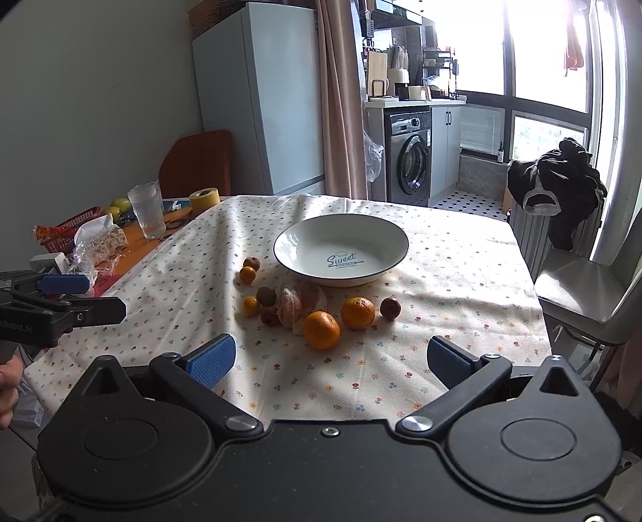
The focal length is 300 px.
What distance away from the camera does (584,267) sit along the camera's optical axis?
0.852 meters

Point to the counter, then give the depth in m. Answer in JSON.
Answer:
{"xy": [461, 281], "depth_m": 0.401}

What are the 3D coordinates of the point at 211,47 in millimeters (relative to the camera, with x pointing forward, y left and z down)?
(1031, 547, -1001)

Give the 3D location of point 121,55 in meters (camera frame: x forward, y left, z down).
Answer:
(0.867, 0.966, -0.969)

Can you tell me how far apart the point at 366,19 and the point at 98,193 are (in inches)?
67.93

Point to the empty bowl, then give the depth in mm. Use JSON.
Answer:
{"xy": [341, 225], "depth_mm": 525}

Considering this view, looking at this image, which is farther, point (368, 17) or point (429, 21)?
point (429, 21)

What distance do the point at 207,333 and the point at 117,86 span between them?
1.356 meters

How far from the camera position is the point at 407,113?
1735 mm

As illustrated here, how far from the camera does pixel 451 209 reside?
90.92 inches

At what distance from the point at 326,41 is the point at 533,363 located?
141.9cm

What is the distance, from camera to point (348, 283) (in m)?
0.380

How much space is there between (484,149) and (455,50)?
1021 millimetres

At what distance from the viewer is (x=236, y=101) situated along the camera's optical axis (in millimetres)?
1107

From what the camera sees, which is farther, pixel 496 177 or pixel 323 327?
pixel 496 177

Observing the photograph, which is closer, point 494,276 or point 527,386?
point 527,386

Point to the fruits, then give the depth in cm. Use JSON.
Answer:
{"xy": [321, 330], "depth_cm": 31.0}

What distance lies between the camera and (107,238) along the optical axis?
0.560m

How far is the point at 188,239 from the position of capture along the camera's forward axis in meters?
0.582

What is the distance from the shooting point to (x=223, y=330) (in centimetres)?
34.3
